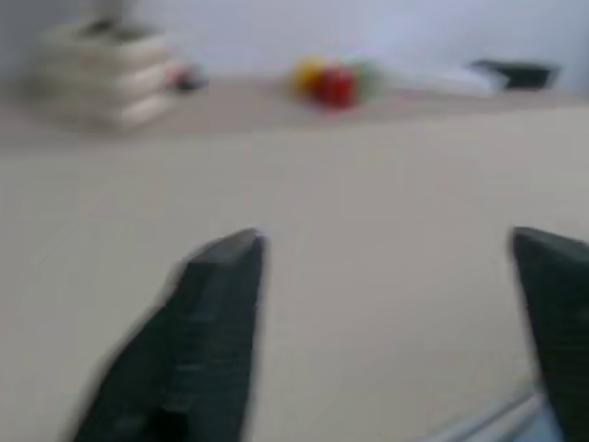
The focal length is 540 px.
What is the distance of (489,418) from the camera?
22.4 cm

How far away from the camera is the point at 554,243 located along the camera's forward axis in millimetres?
89

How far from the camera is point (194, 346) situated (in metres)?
0.067

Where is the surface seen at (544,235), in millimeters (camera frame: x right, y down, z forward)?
(46, 3, 96)

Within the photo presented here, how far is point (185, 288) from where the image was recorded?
77 mm

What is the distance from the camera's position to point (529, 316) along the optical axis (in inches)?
3.69

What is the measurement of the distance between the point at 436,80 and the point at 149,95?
421 millimetres

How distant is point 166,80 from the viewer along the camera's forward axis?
52.9cm

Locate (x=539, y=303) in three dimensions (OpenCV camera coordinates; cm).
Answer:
(4.2, 1.4, 8.8)

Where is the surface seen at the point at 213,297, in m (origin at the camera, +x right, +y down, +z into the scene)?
(-0.011, 0.010, 0.074)

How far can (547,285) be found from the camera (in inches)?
3.36

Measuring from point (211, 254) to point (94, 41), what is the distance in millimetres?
446

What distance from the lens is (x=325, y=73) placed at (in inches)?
24.70

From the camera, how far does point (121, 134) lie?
481 millimetres
